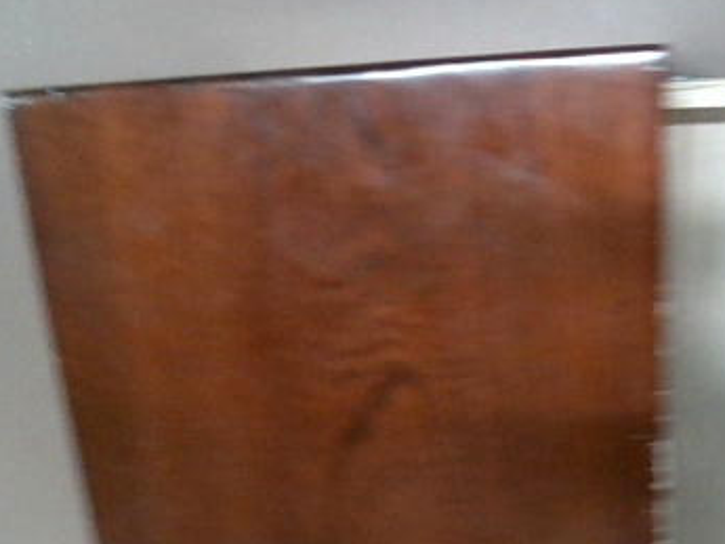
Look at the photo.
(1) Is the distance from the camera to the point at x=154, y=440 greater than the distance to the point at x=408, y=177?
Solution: Yes.
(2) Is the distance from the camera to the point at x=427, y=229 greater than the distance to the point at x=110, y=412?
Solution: No.
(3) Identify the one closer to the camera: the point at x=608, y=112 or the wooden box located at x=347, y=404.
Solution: The point at x=608, y=112.
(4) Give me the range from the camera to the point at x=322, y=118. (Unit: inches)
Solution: 11.9 inches.
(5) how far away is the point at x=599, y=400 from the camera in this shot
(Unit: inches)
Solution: 11.5 inches.
